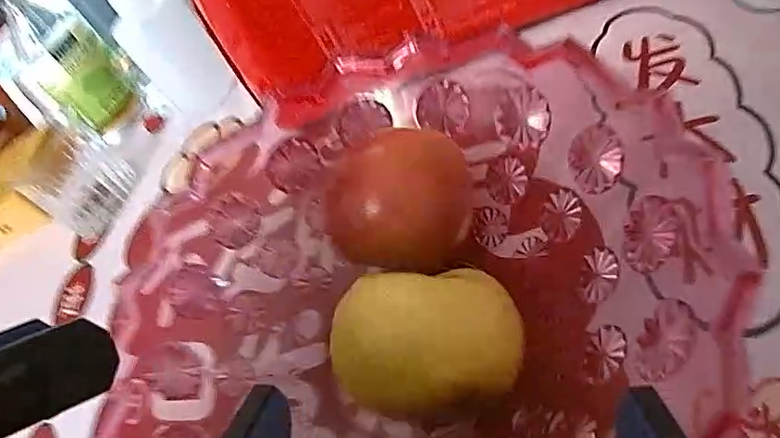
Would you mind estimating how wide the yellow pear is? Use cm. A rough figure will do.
7
